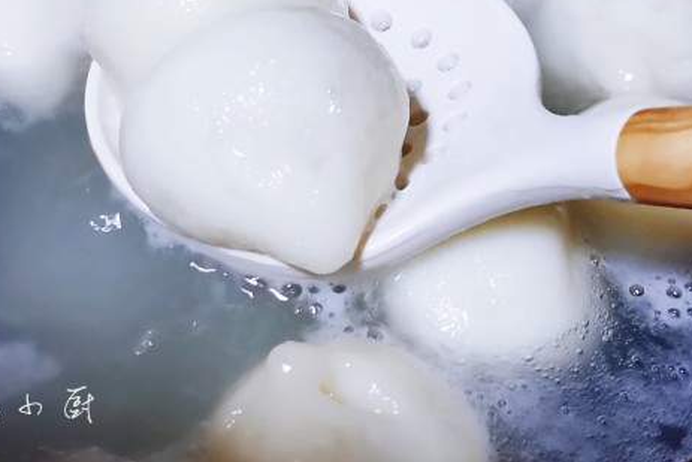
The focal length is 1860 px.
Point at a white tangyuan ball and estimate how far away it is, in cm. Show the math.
Pixel: (269, 135)
Edges: (120, 153), (407, 117)
Size in pixels = √((407 − 120)² + (153 − 117)²) = 289 px
Actual size ≈ 6.5 cm
Depth = focal length × actual size / size in pixels = 1860 × 6.5 / 289 = 41.8 cm
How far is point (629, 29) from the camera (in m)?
0.47
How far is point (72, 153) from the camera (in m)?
0.47
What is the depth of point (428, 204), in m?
0.43
